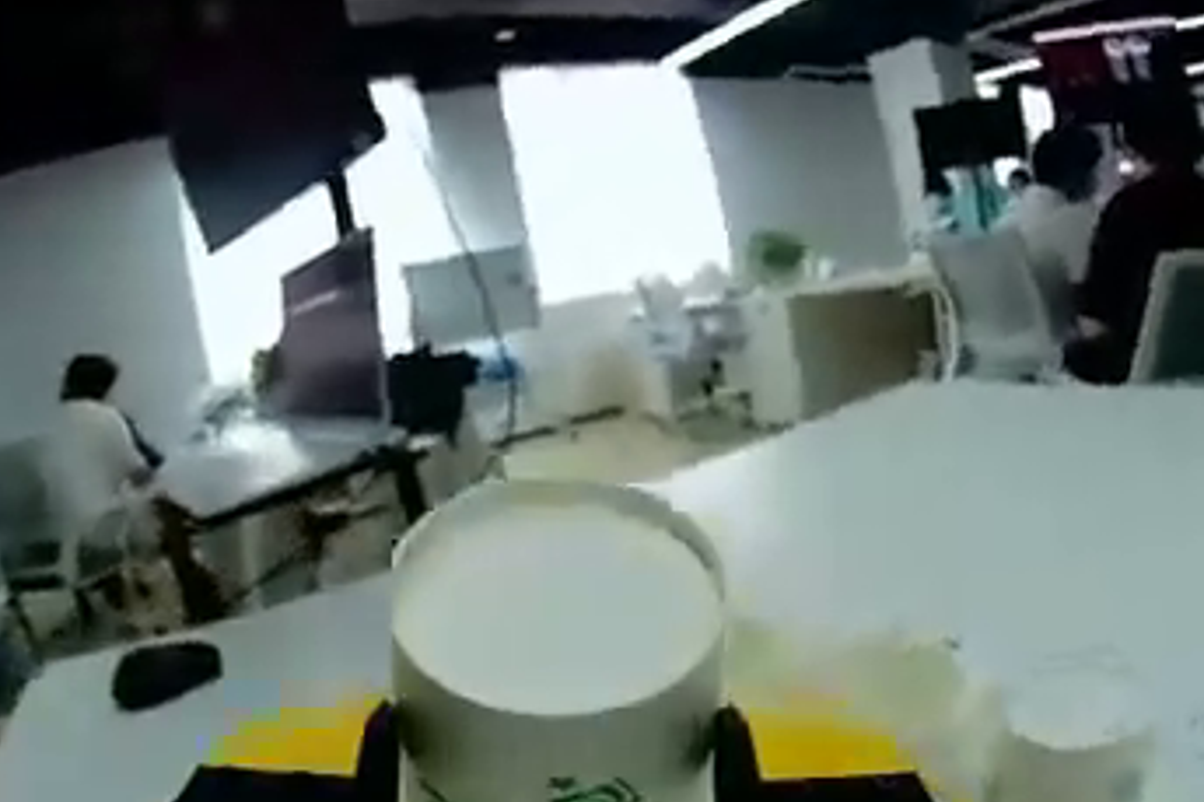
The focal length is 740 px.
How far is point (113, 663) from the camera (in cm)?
56.3
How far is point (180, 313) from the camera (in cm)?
416.8
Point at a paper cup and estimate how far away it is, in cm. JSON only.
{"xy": [554, 600], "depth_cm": 10.6}
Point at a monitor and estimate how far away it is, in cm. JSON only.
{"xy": [330, 295], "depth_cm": 93.5}
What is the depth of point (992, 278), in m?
2.081
